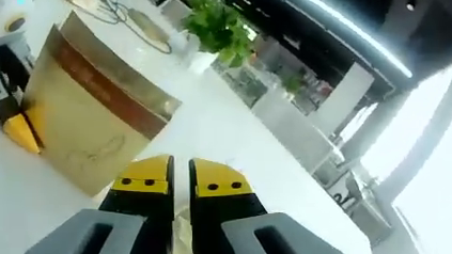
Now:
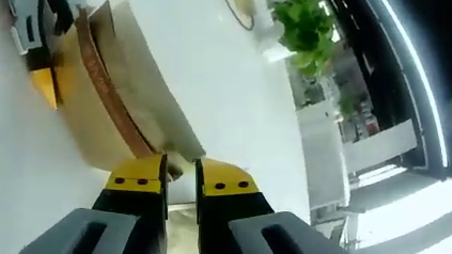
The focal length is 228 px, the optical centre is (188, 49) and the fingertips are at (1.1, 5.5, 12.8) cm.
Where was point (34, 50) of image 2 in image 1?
[4, 100]
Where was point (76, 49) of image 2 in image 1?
[53, 74]
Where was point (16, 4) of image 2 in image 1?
out of view
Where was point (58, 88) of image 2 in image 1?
[35, 131]
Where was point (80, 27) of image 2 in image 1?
[54, 46]
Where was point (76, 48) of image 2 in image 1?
[53, 73]
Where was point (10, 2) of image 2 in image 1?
out of view
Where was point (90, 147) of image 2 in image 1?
[83, 180]
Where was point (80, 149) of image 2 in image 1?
[73, 183]
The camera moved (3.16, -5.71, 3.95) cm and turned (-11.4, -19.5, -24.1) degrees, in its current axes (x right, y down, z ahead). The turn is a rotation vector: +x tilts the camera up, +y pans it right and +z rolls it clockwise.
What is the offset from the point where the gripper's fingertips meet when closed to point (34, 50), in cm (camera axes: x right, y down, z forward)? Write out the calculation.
Match in image 1: (4, 100)
Lens distortion: too large to triangulate
Depth ≈ 18.9 cm
Right of the camera ≈ -15.3 cm
Down from the camera ≈ 0.1 cm
Offset = (right, down, depth) − fingertips = (-15.3, 0.1, 18.9) − (1.1, 5.5, 12.8) = (-16.4, -5.4, 6.1) cm
Would closing now pinch that exact spot? no
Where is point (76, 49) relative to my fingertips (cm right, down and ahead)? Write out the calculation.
Match in image 1: (53, 74)
Lens distortion: too large to triangulate
Depth ≈ 16.5 cm
Right of the camera ≈ -8.9 cm
Down from the camera ≈ 0.0 cm
Offset = (right, down, depth) − fingertips = (-8.9, 0.0, 16.5) − (1.1, 5.5, 12.8) = (-10.0, -5.5, 3.7) cm
Would closing now pinch that exact spot? no
